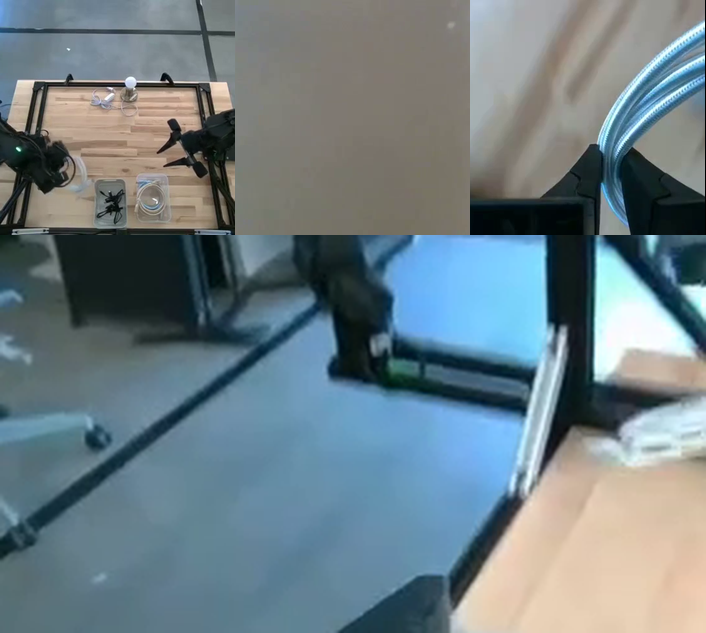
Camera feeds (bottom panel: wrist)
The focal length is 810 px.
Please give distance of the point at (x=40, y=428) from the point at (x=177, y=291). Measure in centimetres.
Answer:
74.5 cm
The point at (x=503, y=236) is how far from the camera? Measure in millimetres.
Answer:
3355 mm
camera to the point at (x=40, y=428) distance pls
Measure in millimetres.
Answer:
2471 mm
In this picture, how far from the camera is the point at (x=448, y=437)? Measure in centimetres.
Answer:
226.1 cm
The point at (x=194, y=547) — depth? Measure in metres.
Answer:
2.073 m
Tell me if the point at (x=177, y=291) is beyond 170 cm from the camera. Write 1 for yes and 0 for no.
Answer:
1
